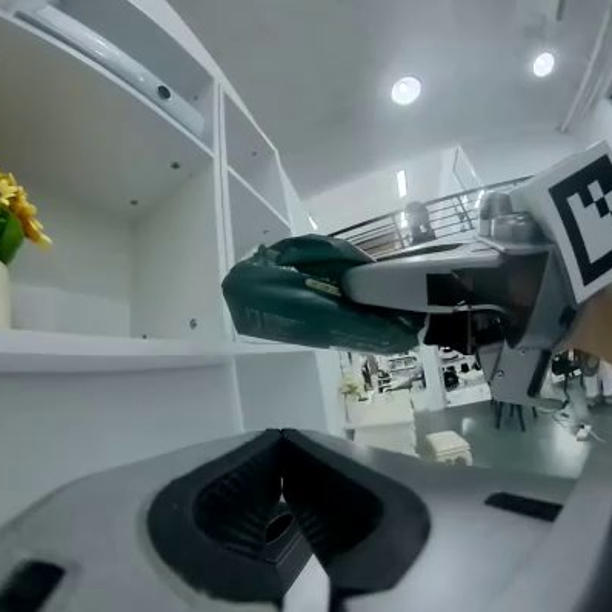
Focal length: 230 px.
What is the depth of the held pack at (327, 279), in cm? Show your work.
True size ≈ 8.7 cm
Endpoints: (316, 348), (334, 239)
Size in the image = √((334 - 316)² + (348 - 239)²) = 110 px
Depth = focal length × true size / size in the image = 230 × 8.7 / 110 = 18.2 cm
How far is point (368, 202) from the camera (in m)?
4.292
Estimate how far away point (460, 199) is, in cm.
337.0
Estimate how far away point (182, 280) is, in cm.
33.1
